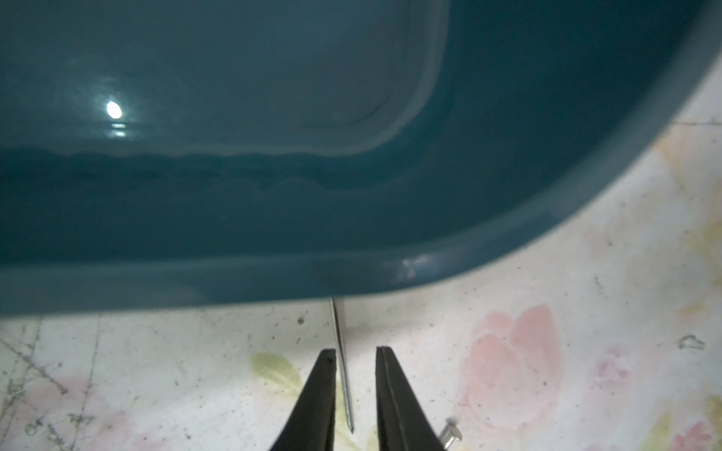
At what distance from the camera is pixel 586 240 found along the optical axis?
0.364ft

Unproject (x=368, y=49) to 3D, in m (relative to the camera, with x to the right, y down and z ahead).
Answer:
(0.004, -0.054, 0.086)

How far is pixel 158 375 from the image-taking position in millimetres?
100

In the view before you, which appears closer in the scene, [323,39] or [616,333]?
[323,39]

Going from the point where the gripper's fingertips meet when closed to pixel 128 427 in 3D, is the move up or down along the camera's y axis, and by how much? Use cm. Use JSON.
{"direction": "down", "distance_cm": 2.9}

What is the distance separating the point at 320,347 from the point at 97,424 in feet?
0.305

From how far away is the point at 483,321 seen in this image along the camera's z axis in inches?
4.46

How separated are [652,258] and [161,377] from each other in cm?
22.0

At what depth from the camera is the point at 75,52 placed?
7.5 centimetres

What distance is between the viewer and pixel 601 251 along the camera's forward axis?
0.113 m

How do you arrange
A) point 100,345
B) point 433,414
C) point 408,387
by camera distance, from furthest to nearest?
point 433,414, point 100,345, point 408,387

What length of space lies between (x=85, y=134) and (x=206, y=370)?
89 millimetres

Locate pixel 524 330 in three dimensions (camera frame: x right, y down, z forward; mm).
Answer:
(77, 47, 117)

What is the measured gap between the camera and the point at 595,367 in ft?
0.417

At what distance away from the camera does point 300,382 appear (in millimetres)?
108

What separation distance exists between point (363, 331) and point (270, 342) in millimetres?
38

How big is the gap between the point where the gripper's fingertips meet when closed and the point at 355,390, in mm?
27

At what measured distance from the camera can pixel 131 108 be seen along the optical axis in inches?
3.15

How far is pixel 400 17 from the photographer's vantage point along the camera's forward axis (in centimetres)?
8.5

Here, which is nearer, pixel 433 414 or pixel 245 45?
pixel 245 45

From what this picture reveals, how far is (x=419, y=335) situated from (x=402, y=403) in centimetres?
4.6

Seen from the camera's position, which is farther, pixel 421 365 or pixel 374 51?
pixel 421 365

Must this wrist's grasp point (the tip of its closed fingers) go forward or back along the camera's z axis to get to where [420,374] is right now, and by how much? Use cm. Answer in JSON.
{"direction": "forward", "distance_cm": 2.0}

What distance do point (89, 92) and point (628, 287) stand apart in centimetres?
22.5

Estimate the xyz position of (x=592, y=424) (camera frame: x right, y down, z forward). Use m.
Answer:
(0.126, 0.102, 0.135)

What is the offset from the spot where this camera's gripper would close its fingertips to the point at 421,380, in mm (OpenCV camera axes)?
(29, 18, 20)

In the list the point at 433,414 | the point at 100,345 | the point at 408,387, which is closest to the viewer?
the point at 408,387
